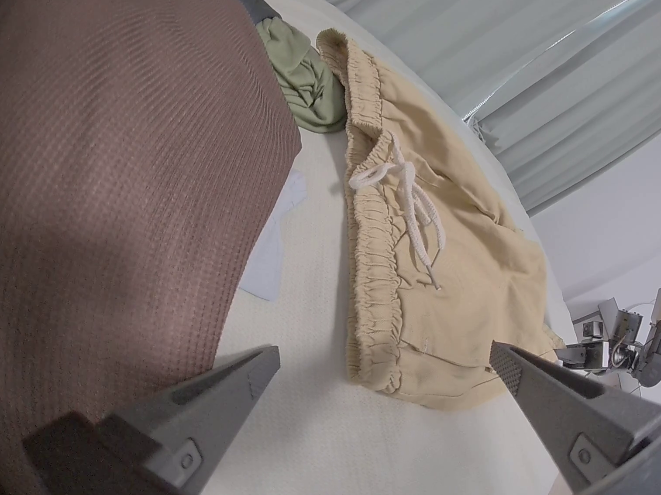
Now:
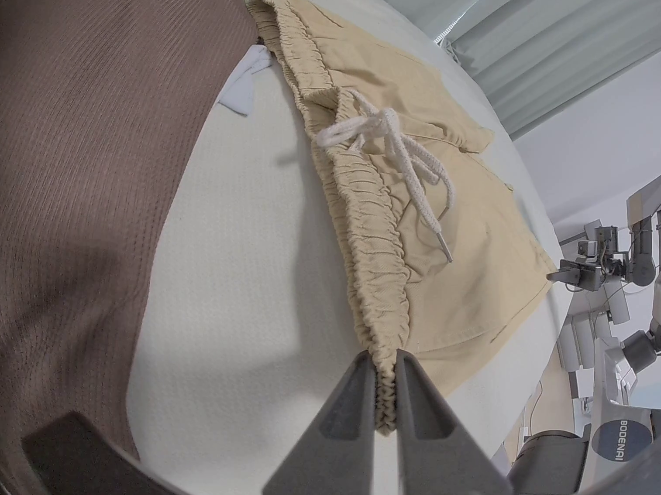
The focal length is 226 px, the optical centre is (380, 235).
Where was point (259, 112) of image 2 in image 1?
[288, 291]
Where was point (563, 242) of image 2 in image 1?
[576, 320]
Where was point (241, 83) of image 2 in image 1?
[266, 249]
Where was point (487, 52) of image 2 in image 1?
[512, 131]
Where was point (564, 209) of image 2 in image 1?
[579, 288]
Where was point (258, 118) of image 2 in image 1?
[288, 301]
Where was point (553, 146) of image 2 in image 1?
[570, 224]
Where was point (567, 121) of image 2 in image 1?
[585, 198]
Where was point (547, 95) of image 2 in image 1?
[566, 173]
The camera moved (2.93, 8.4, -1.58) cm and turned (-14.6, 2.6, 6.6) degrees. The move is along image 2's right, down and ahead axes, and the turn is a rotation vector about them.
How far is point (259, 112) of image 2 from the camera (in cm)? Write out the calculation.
In image 1: (288, 291)
Lens distortion: too large to triangulate
Estimated depth ≈ 12.3 cm
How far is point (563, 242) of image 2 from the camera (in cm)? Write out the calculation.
In image 1: (576, 320)
Lens distortion: too large to triangulate
Estimated depth ≈ 195.2 cm
